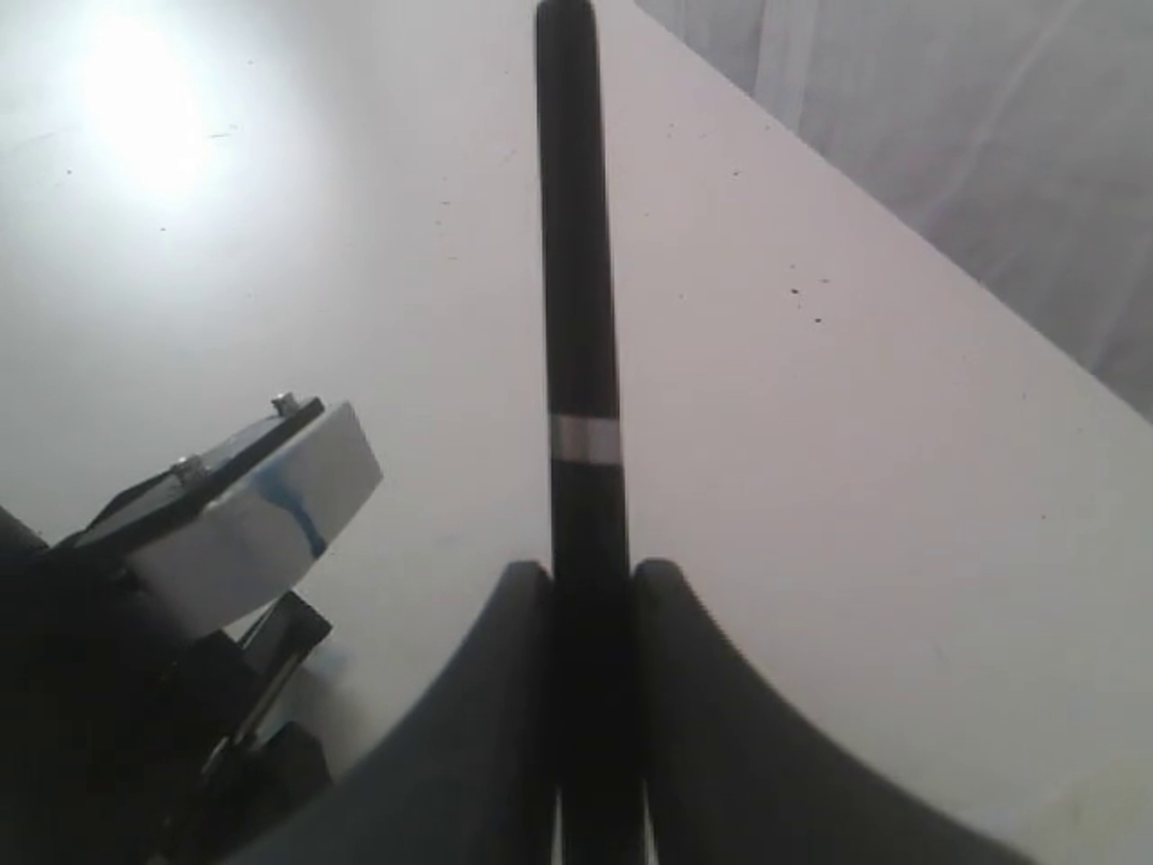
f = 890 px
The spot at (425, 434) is 0 millimetres above the tabletop.
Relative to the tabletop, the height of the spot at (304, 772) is 54 millimetres.
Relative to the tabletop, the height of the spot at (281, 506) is 130 millimetres.
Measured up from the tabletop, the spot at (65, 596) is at 125 millimetres.
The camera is 272 millimetres above the tabletop.
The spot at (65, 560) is 133 millimetres above the tabletop.
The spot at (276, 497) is 132 millimetres above the tabletop.
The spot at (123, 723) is 95 millimetres above the tabletop.
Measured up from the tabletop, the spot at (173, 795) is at 76 millimetres.
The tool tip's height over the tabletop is 161 millimetres.
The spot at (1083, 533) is 0 millimetres above the tabletop.
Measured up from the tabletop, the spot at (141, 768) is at 85 millimetres.
